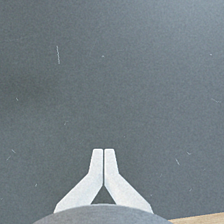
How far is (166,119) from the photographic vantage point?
14.09 inches

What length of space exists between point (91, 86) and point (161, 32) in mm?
94

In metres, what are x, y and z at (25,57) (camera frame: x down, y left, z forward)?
(-0.057, 0.090, 0.307)

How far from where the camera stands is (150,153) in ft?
1.257

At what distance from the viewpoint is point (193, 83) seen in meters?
0.336

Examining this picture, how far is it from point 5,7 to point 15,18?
1.3 cm

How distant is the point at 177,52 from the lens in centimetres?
31.5

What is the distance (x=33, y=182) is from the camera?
396 millimetres

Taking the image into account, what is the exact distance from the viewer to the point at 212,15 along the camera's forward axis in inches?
11.73

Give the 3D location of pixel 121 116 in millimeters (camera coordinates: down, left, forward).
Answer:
(6, -11, 352)

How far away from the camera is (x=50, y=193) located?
1.334 ft

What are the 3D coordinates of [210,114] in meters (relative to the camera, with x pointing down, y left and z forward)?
(0.003, -0.116, 0.359)

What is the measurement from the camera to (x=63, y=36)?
299 mm

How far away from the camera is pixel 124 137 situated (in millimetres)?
368
